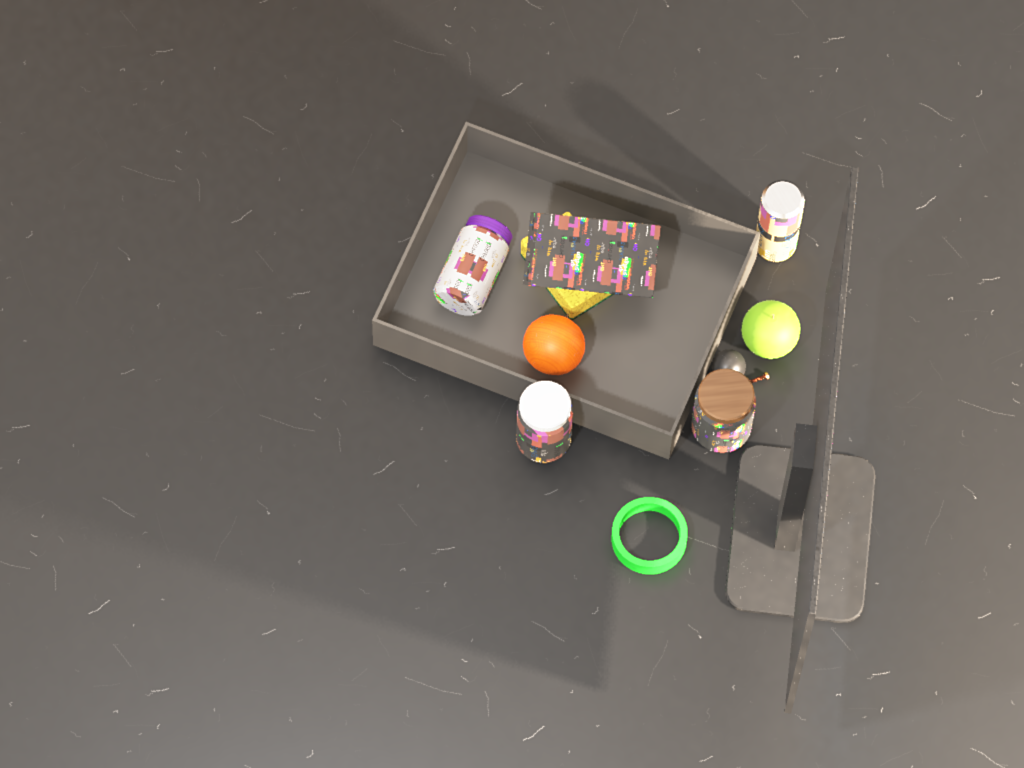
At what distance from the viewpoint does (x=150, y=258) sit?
197.47 inches

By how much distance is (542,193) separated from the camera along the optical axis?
16.591 ft

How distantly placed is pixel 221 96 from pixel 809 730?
1.127 meters

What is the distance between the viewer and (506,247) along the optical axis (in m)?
4.977

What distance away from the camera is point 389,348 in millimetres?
4961

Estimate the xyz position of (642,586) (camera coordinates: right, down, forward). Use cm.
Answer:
(16.0, 24.8, 485.0)

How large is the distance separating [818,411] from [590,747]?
1.616 ft

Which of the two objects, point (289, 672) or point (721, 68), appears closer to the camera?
point (289, 672)

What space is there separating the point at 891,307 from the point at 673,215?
299 mm

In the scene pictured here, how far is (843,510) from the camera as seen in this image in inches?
192.24

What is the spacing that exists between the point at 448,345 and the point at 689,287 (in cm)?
31.5

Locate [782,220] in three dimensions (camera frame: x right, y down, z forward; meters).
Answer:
(0.336, -0.203, 4.912)

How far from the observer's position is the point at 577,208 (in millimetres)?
5049

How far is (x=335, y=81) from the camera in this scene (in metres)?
5.120

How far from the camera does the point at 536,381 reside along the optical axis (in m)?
4.875
